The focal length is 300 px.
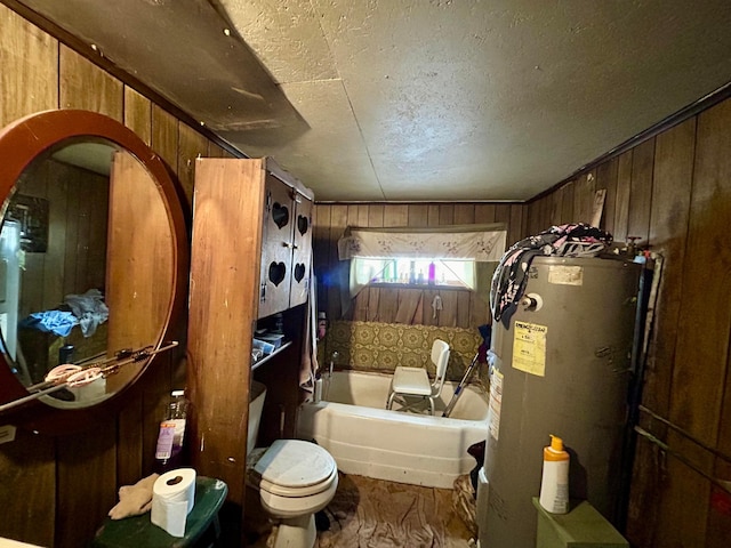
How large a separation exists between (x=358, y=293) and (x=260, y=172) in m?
2.01

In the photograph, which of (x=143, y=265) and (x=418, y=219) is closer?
(x=143, y=265)

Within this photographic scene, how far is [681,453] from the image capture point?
1055mm

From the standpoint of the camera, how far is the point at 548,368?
1124mm

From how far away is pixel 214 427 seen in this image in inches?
47.6

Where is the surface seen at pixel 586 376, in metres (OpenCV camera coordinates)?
(0.80, 0.37, 1.10)

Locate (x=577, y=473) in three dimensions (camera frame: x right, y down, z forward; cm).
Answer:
(77, 73, 111)

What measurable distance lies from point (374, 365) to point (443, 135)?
2.30 meters

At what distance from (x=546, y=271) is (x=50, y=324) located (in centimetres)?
158

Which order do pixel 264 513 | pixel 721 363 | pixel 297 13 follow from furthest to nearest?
1. pixel 264 513
2. pixel 721 363
3. pixel 297 13

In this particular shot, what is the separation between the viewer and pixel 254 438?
64.2 inches

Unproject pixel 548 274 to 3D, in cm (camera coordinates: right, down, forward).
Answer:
(68, 0, 113)

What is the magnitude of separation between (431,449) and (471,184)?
6.10ft

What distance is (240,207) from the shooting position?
3.89 ft

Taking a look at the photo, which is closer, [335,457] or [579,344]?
[579,344]

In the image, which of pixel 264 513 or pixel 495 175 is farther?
pixel 495 175

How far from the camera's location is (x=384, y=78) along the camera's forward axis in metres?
0.98

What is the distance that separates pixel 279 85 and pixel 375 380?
8.54 ft

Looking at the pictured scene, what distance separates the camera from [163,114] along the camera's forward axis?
1.20 meters

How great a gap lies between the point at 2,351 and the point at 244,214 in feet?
2.40

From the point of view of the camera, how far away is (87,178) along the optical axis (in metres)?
0.91

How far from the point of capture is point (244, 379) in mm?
1188

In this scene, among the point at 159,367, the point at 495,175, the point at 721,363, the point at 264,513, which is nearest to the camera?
the point at 721,363
